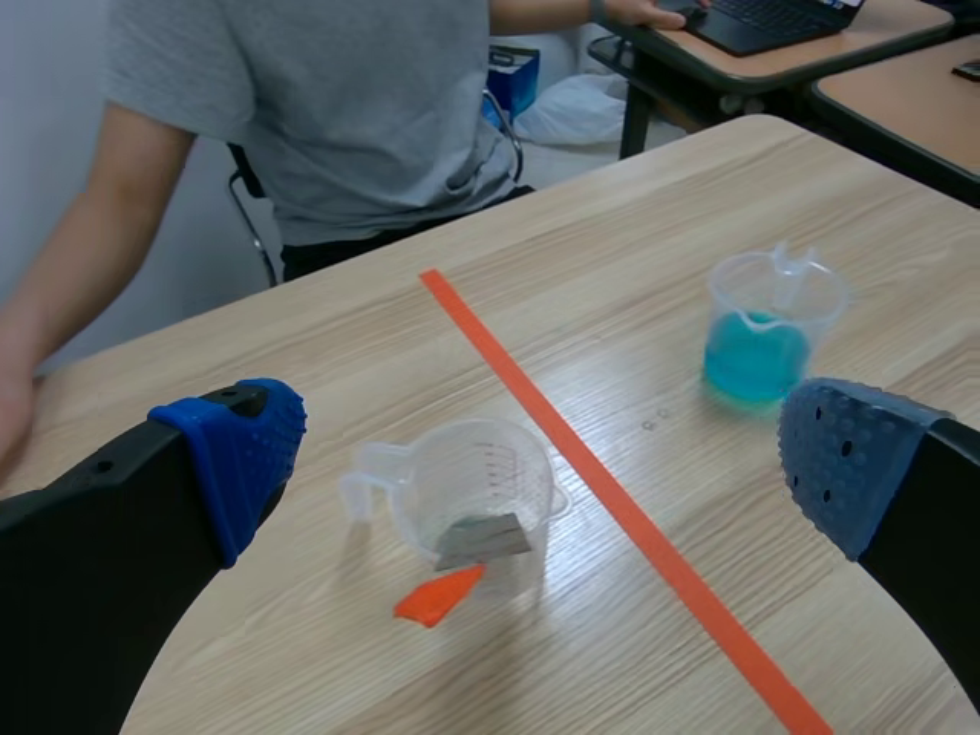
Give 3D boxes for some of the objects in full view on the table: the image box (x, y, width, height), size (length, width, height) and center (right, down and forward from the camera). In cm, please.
1. clear plastic measuring cup: [340, 418, 230, 176], [12.8, 8.4, 8.7], [-2.6, 9.4, 36.5] cm

